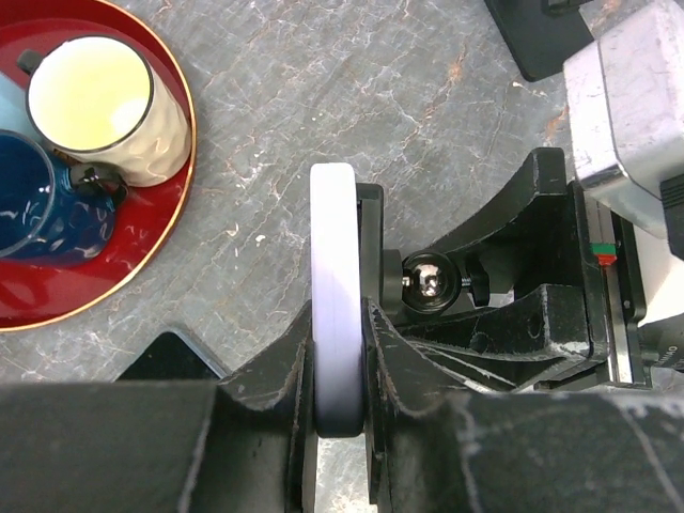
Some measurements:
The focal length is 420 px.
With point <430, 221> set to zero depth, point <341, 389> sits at -10.0 inches.
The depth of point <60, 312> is 13.6 inches.
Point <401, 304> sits 6.6 inches from the camera.
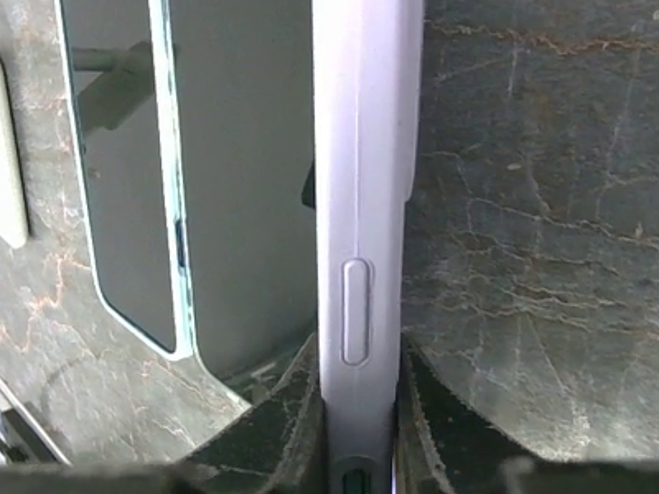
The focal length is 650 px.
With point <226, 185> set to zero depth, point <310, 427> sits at -4.4 inches.
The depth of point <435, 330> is 6.6 inches.
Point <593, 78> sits 4.7 inches from the camera.
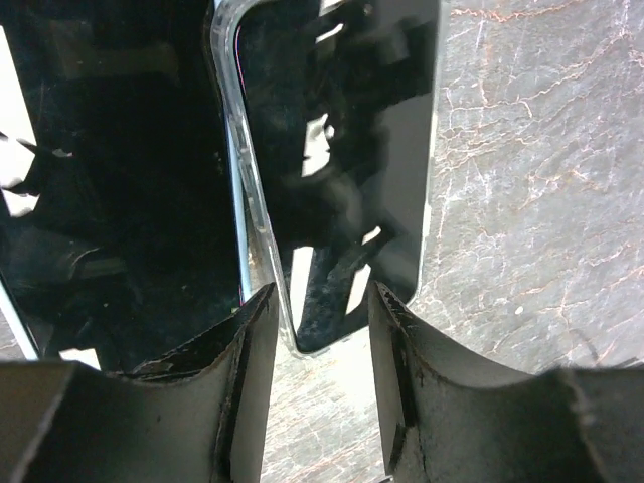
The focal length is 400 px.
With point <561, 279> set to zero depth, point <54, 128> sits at -7.3 inches.
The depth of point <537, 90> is 7.4 inches.
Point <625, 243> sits 12.0 inches from the camera.
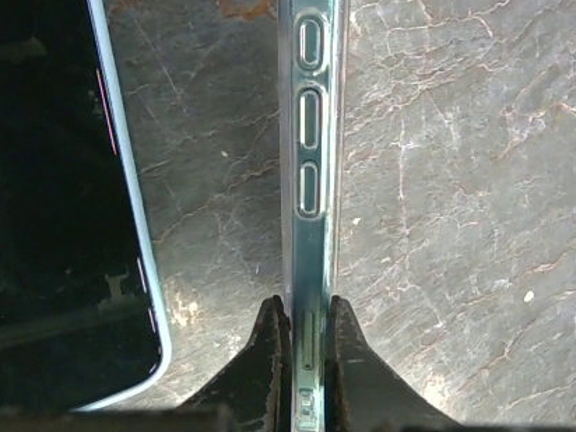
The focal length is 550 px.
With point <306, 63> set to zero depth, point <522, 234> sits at 6.9 inches.
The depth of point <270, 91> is 7.1 inches.
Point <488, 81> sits 8.9 inches from the camera.
